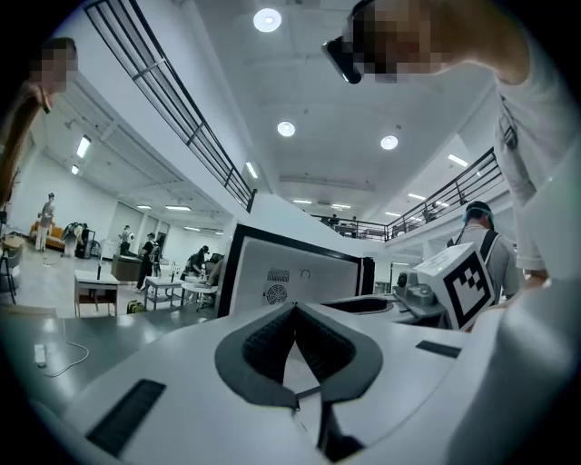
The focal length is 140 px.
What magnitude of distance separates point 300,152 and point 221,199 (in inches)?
124.85

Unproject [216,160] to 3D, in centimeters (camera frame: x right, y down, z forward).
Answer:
(-167.6, -163.4, 259.2)

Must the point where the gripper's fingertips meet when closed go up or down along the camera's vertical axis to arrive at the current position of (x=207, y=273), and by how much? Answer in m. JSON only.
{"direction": "down", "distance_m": 0.763}

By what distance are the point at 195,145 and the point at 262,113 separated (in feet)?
7.95

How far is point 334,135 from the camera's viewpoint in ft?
11.81

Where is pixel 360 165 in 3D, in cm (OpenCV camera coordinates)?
(247.5, -249.6, 440.0)

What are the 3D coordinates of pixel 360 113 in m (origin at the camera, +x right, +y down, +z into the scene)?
(1.831, -3.241, 2.767)

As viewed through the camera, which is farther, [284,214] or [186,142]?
[284,214]

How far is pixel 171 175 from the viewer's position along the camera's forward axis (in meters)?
2.14

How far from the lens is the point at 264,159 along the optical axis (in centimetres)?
444.2

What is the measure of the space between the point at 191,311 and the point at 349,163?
6.11 meters

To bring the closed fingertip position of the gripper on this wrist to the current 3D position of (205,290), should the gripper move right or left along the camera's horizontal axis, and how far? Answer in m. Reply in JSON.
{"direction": "left", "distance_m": 1.165}

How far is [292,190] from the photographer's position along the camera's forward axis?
645.2 cm

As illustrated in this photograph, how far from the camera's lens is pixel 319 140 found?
3850 millimetres

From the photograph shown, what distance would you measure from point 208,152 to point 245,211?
2075 mm

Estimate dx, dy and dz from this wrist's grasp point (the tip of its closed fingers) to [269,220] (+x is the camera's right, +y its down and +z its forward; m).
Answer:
(-0.746, -0.496, 4.153)

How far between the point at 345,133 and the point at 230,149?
3.34 m

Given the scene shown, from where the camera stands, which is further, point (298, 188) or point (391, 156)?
point (298, 188)

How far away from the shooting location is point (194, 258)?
2988 millimetres

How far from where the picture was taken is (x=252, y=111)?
114.60 inches

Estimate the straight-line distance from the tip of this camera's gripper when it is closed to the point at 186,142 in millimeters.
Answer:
3042

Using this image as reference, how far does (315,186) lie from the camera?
5973 mm

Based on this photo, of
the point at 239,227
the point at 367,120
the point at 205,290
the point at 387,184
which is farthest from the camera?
the point at 387,184

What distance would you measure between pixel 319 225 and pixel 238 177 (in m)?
2.86

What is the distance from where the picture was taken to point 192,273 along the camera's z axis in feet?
9.35

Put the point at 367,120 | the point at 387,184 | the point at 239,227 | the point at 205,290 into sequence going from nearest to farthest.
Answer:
the point at 239,227 → the point at 205,290 → the point at 367,120 → the point at 387,184

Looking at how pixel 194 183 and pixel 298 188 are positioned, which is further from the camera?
pixel 298 188
